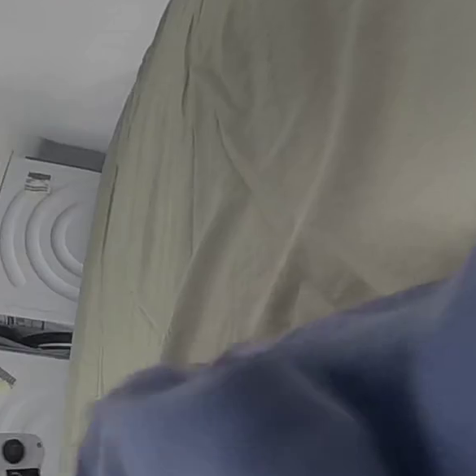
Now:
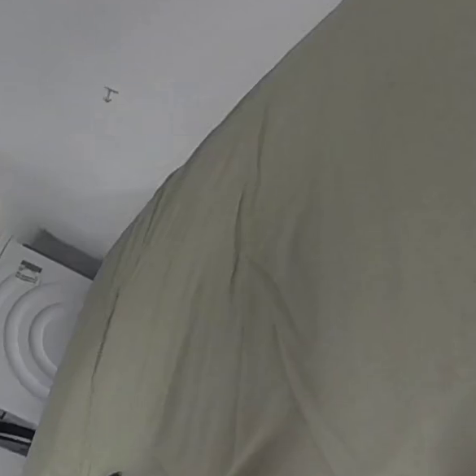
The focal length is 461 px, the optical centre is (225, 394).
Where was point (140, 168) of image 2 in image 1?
[119, 49]
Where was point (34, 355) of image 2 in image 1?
[60, 259]
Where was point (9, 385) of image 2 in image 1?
[41, 295]
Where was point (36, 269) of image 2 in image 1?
[44, 177]
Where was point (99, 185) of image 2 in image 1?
[84, 77]
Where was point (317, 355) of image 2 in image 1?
[246, 114]
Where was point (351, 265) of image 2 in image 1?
[269, 11]
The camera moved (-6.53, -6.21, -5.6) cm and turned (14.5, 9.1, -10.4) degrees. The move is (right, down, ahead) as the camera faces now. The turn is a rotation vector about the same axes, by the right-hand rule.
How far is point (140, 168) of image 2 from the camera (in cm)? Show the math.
Same point in image 1: (119, 49)
Lens distortion: too large to triangulate
Estimated depth: about 125.2 cm
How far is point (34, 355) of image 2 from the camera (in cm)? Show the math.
Same point in image 1: (60, 259)
Lens distortion: too large to triangulate
Estimated depth: about 133.9 cm
